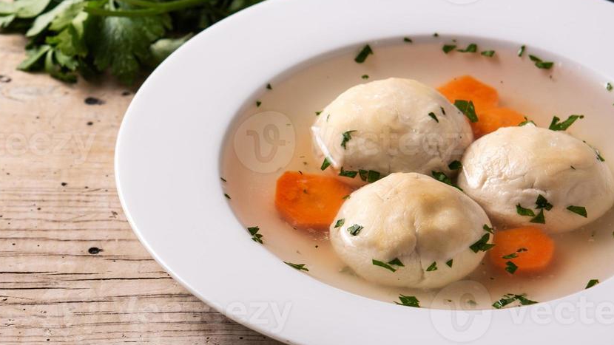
depth reading for the sliced carrot at [309, 199]: 46.2 centimeters
depth at point [203, 7]: 54.8 centimeters
lens-to-point [234, 301] distance: 40.4 centimeters
point [72, 307] z distance from camera: 45.4 centimeters
Euclidean distance point [203, 7] to the sliced carrot at [309, 199]: 11.7 centimeters
point [114, 317] z distance from camera: 45.2 centimeters
